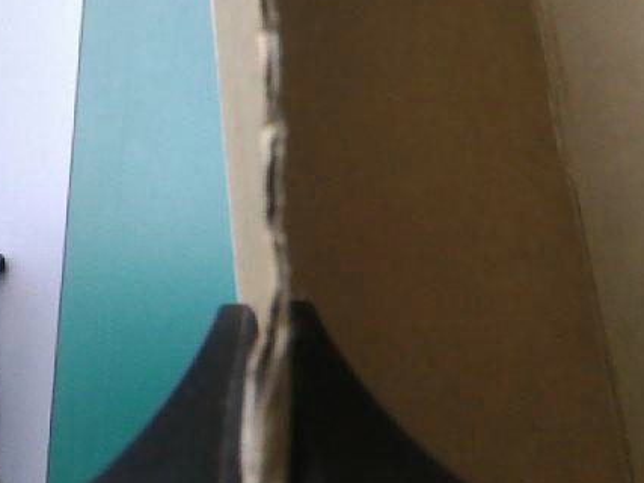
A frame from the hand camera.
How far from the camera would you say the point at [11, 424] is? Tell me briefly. The camera is 2.23 m from the point at [11, 424].
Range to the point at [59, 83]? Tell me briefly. It's 1.95 m away.
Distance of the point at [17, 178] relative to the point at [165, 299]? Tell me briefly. Roughly 1.83 m.
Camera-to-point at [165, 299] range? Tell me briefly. 0.44 m from the camera.
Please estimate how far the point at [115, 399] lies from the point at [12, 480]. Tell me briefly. Looks like 2.03 m.
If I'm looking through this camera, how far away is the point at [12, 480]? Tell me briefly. Somewhere near 2.23 m.
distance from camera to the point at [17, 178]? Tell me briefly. Depth: 2.07 m.
